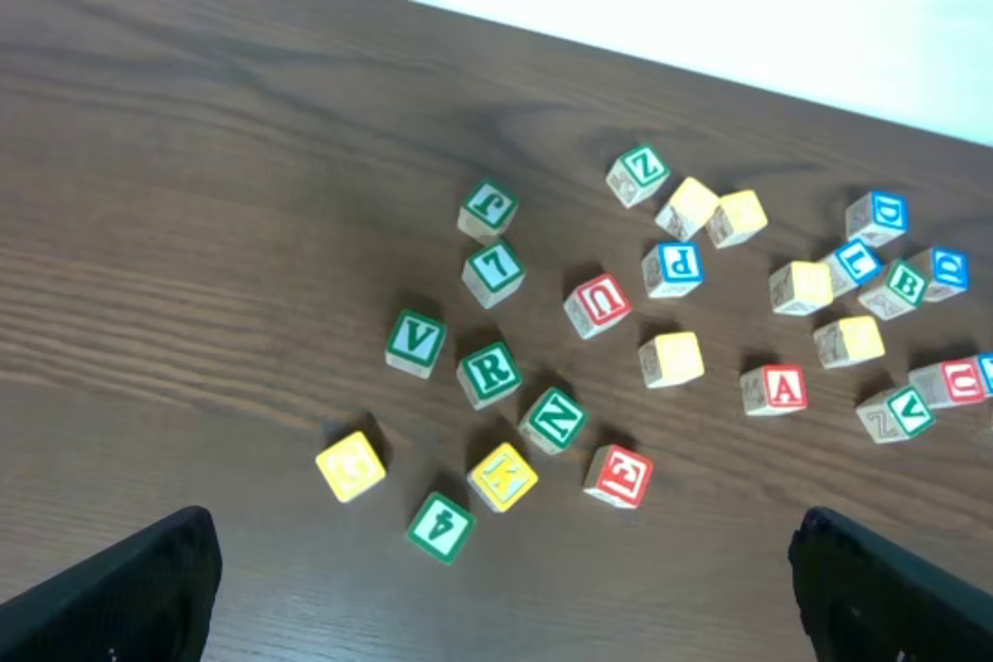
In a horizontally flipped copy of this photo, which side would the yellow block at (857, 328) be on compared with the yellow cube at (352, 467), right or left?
left
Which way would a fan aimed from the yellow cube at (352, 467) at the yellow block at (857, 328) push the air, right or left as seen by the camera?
right
